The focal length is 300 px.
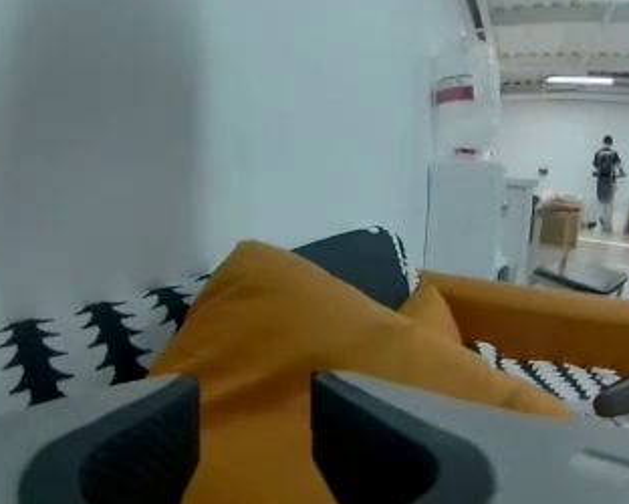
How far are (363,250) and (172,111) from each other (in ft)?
1.385

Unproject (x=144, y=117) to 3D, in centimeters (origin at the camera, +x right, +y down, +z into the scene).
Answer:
(-16.2, -13.0, 24.7)

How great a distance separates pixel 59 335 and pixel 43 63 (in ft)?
0.738

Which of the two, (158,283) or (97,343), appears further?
(158,283)

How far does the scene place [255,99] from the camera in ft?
1.204

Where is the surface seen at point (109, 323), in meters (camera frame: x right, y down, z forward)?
(-0.169, 0.063, 0.217)

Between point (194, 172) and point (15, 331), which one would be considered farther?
point (194, 172)

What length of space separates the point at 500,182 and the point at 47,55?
1.261 meters

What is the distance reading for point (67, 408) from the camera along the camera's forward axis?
64 millimetres

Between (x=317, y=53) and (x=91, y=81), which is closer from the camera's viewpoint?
(x=91, y=81)

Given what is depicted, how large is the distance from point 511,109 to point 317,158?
23.152 ft

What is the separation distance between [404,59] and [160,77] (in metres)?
0.847

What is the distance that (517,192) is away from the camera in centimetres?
190.5

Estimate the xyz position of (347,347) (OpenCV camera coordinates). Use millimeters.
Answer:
(27, 74, 234)

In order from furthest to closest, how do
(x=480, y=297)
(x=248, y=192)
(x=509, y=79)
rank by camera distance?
(x=509, y=79)
(x=480, y=297)
(x=248, y=192)

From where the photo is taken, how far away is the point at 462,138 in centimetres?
110.9

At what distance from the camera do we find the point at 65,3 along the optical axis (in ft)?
0.516

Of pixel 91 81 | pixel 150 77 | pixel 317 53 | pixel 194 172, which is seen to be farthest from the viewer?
pixel 317 53

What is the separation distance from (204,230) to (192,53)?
0.669 feet

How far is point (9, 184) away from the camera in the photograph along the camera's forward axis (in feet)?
0.520

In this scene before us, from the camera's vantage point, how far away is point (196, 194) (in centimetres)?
31.4

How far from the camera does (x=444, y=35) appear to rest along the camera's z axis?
55.27 inches

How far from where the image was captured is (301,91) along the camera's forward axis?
444 mm
